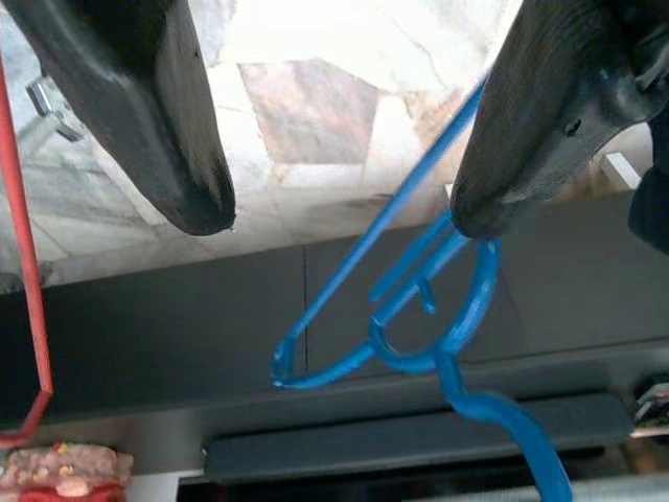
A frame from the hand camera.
Where along the depth axis is pixel (484, 118), counting from the camera (cm)?
~8.4 centimeters
I need to know if pixel (423, 118) is closer than 60 centimeters to the camera.
nope
From the camera, how far is pixel (90, 284) (cm)?
~86.4 centimeters
is pixel (387, 158) behind pixel (512, 27) depth-wise
yep
Which one is more in the foreground, pixel (494, 195) or pixel (266, 65)?
pixel (494, 195)
What's the straight distance from pixel (387, 158) over to pixel (494, 195) (cm)?
~88.8 centimeters
